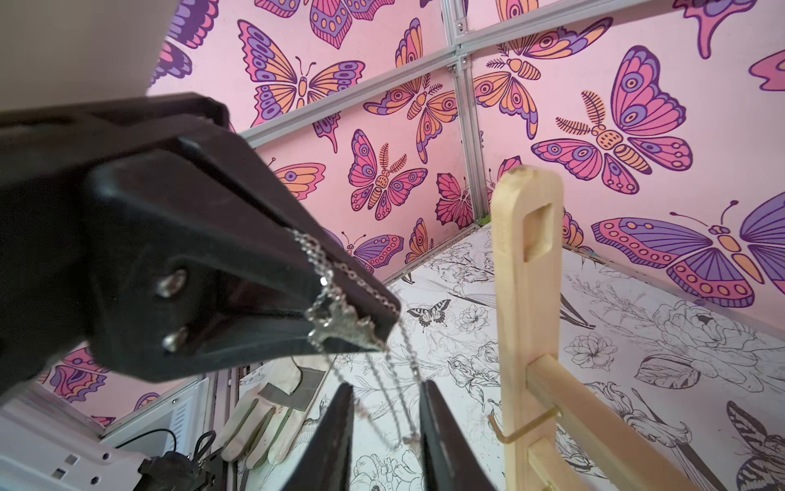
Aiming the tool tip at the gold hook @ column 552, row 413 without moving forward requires 83 millimetres to the right and 47 millimetres down.
